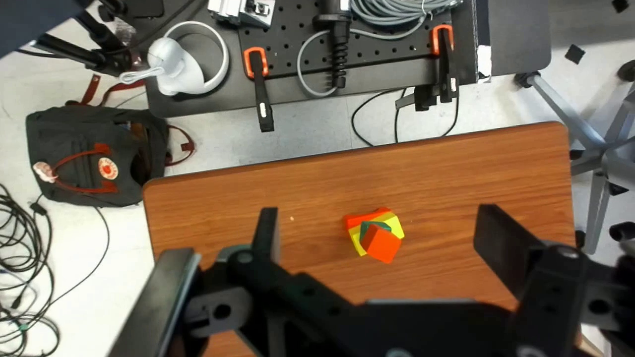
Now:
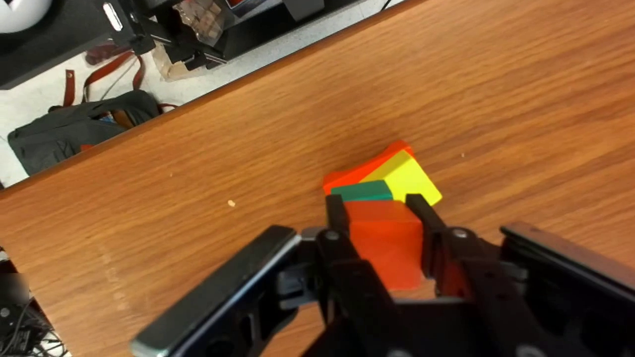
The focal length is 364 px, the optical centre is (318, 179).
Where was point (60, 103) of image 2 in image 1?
[78, 100]
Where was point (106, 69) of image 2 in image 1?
[131, 84]
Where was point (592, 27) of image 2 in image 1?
[475, 178]
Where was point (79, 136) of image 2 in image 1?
[97, 134]
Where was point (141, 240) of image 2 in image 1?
[235, 226]
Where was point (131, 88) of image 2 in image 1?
[146, 106]
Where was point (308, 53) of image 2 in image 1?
[352, 154]
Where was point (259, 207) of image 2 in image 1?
[306, 223]
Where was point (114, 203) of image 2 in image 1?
[227, 202]
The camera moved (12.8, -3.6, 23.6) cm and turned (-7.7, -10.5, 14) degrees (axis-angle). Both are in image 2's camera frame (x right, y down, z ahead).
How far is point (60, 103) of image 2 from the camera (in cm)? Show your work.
In image 1: (78, 100)
Lens distortion: small
With the camera's turn undone = (78, 100) rotated by (7.7, 10.5, -14) degrees = (143, 107)
Shift in x = 143 - 60 = 83 px
Pixels from centre = 143 - 318 = -175 px
Depth = (focal length · move right - pixels from centre · move ahead) / shift = (364 · 12.8 - (-175) · 23.6) / 83 = (4659.2 - (-4130)) / 83 = 8789.2 / 83 = 105.9 cm
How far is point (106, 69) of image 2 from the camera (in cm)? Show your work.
In image 1: (131, 84)
Lens distortion: small
With the camera's turn undone = (131, 84) rotated by (7.7, 10.5, -14) degrees = (182, 79)
Shift in x = 182 - 106 = 76 px
Pixels from centre = 182 - 318 = -136 px
Depth = (focal length · move right - pixels from centre · move ahead) / shift = (364 · 12.8 - (-136) · 23.6) / 76 = (4659.2 - (-3209.6)) / 76 = 7868.8 / 76 = 103.5 cm
